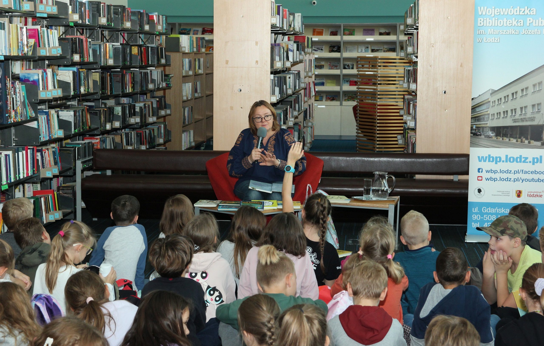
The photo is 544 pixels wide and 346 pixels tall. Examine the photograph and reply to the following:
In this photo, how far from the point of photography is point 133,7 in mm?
12641

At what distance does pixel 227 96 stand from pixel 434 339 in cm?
436

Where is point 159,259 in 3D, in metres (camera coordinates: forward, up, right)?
(2.37, -0.37, -0.49)

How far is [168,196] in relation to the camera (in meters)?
5.57

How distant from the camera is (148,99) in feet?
28.6

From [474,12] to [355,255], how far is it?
136 inches

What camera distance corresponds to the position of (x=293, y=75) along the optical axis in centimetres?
873

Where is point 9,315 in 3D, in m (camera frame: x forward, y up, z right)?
(1.93, -0.50, -0.93)

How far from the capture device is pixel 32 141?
201 inches

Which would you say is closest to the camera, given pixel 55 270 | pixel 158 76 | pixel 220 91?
pixel 55 270

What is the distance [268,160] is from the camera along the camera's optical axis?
4.31 metres

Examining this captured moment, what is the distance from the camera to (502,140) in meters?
4.63

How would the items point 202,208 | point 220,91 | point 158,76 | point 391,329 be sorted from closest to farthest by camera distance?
1. point 391,329
2. point 202,208
3. point 220,91
4. point 158,76

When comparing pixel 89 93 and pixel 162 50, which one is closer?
pixel 89 93

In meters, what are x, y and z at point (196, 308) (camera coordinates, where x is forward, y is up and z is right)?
(2.30, -0.57, -0.32)

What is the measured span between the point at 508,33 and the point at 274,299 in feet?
11.9

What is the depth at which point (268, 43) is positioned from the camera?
5.67 m

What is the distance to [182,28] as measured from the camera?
13.3 m

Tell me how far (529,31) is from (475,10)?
18.4 inches

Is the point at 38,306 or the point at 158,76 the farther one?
the point at 158,76

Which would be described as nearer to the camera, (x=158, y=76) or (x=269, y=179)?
(x=269, y=179)

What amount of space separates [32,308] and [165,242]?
23.9 inches

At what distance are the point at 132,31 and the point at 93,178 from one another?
10.4 feet
